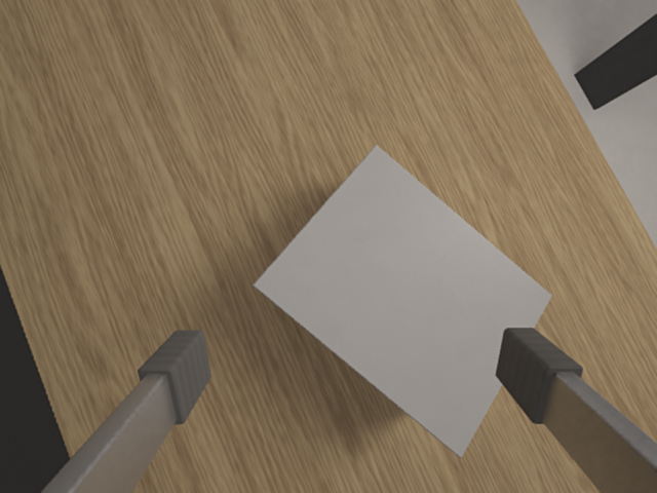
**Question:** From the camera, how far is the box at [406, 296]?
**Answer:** 19.6 centimetres.

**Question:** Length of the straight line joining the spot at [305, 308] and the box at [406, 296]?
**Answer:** 7.4 centimetres.

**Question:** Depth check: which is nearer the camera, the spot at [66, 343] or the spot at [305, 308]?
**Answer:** The spot at [305, 308].

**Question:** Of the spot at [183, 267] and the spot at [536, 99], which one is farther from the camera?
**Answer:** The spot at [536, 99].

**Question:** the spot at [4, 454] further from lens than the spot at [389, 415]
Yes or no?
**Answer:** Yes.

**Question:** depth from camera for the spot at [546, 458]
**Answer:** 27.0 centimetres.

